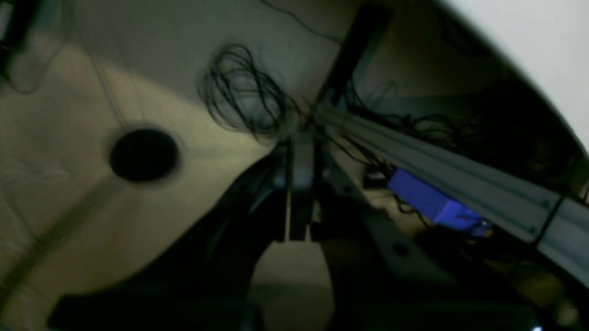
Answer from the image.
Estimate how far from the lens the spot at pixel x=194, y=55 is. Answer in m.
Somewhere near 0.542 meters.
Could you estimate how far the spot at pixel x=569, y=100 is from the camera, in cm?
22.6 centimeters.
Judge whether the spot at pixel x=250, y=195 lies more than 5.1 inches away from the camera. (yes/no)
No
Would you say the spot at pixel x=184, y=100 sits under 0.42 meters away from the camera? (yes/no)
No
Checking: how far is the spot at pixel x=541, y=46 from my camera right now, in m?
The depth is 0.201 meters.
